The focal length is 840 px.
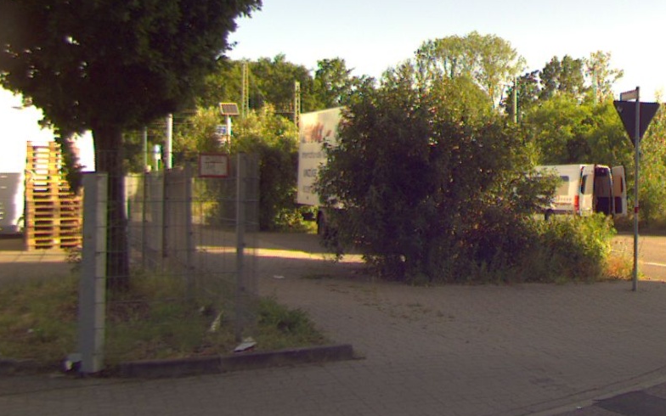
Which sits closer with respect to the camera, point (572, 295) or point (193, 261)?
point (193, 261)

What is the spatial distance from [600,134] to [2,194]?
22747 millimetres

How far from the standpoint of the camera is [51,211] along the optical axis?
2210 centimetres

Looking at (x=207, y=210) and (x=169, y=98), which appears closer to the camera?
(x=207, y=210)

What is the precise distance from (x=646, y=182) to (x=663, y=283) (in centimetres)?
2389

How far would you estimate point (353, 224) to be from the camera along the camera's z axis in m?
15.3

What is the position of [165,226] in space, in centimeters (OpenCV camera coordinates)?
(-220, 23, 1228)

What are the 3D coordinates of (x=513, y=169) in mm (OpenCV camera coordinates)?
(3271, -661, 14995)

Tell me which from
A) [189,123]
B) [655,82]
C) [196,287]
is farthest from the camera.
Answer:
[655,82]

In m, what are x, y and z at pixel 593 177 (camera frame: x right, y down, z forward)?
(10.88, -1.19, 33.92)

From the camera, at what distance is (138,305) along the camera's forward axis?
9896 mm

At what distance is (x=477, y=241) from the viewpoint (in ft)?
48.7

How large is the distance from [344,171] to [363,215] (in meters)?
1.12

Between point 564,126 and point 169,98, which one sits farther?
point 564,126

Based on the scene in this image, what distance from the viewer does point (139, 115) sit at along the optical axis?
37.6ft

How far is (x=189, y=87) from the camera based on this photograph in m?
11.2

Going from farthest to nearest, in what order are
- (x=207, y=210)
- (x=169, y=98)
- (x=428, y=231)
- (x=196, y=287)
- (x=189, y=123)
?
(x=189, y=123) → (x=428, y=231) → (x=169, y=98) → (x=196, y=287) → (x=207, y=210)

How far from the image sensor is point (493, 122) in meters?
15.1

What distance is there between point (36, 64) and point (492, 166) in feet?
26.4

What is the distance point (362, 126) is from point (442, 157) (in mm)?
1663

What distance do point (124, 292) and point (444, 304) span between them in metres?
3.81

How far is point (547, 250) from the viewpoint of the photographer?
14.3 m

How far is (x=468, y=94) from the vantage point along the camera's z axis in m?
15.2
